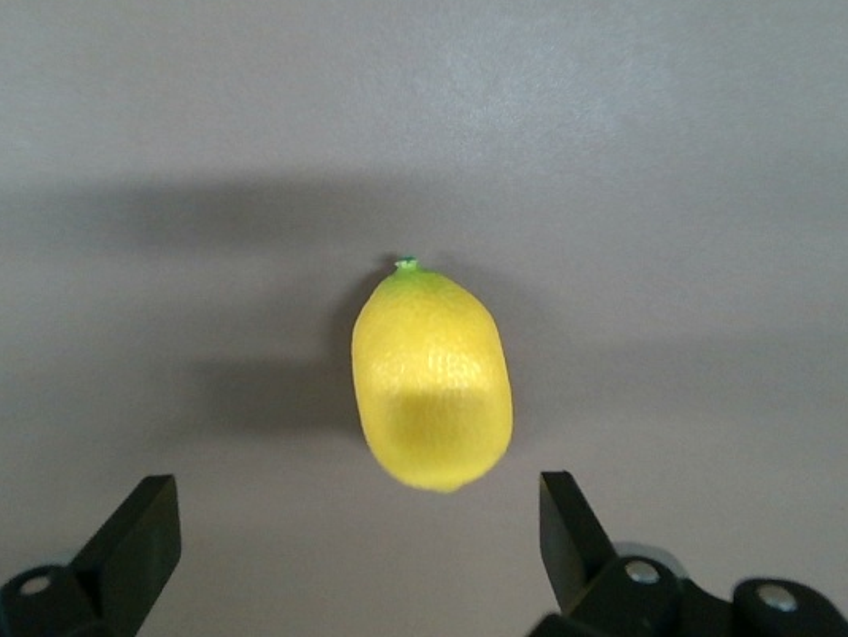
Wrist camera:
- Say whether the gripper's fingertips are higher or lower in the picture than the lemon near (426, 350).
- lower
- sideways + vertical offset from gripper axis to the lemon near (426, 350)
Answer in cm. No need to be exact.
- 2 cm to the right / 2 cm up
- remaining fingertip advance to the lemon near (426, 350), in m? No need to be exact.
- 0.05 m
